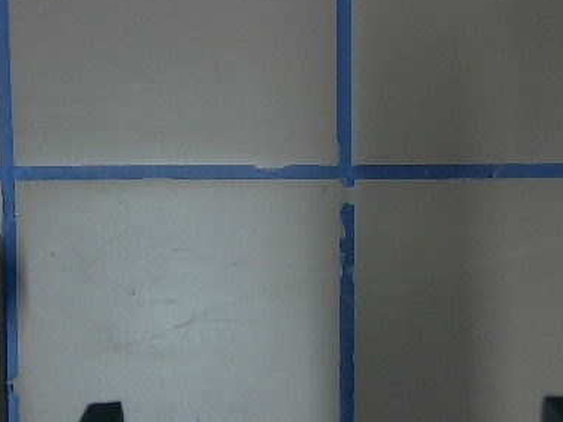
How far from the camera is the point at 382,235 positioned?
481 millimetres

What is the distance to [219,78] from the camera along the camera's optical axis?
1.545 ft

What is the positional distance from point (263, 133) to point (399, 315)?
0.525 feet

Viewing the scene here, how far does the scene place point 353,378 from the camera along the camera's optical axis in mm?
493

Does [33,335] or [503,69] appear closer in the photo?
[503,69]

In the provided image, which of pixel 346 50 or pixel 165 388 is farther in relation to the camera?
pixel 165 388

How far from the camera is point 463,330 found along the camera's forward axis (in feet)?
1.597

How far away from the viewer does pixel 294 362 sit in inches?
19.40

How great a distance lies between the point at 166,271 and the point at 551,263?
270mm

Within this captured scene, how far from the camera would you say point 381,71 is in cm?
46.7

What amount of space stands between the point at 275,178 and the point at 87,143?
135mm

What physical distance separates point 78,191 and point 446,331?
278 millimetres

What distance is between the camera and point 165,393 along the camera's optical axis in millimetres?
498

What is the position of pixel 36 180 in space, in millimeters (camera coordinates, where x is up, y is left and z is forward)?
(22, 174, 483)

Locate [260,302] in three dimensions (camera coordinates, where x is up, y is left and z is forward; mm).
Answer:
(-64, 15, 488)

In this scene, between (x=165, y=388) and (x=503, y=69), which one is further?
(x=165, y=388)

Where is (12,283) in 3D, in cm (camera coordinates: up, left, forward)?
(-5.2, 19.3, 49.3)

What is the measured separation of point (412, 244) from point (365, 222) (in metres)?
0.036

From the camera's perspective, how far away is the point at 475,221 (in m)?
0.478

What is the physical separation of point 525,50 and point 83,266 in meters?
0.344

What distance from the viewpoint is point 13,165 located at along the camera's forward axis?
482 mm
